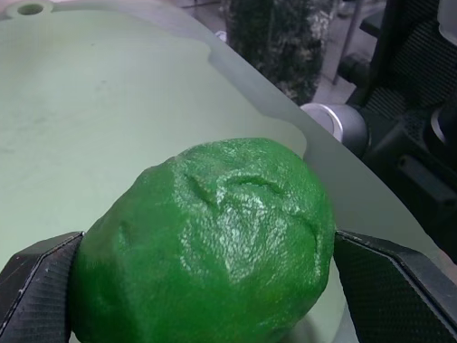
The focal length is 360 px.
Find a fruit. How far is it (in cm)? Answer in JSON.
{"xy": [205, 262], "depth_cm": 6.9}
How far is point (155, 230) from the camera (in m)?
0.072
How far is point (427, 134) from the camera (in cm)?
25.6
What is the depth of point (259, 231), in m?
0.073
